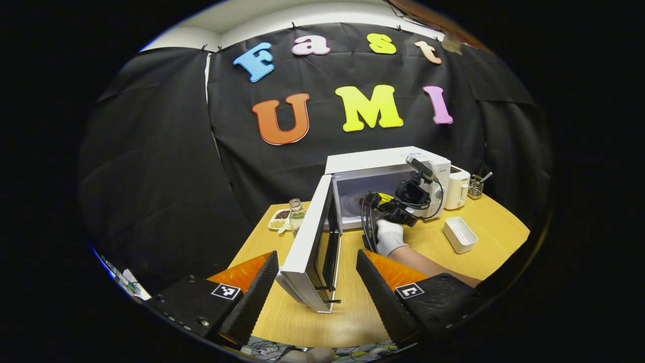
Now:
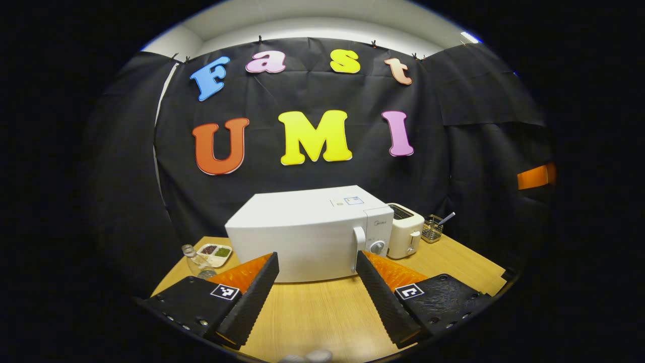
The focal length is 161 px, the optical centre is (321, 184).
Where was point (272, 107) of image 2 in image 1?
[328, 83]
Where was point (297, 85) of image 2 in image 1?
[345, 65]
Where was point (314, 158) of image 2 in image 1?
[372, 125]
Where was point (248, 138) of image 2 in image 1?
[310, 111]
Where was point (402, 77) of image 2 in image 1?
[432, 57]
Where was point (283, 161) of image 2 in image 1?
[345, 128]
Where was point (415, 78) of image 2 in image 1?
[443, 59]
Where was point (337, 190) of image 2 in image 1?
[399, 149]
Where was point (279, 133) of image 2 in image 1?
[338, 105]
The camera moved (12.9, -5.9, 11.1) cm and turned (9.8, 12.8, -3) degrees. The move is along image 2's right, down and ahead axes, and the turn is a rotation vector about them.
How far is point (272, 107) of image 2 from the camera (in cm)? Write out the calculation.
Same point in image 1: (328, 83)
Lens distortion: too large to triangulate
Estimated depth ≈ 64.6 cm
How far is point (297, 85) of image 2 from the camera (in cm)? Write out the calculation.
Same point in image 1: (345, 65)
Lens distortion: too large to triangulate
Estimated depth ≈ 64.4 cm
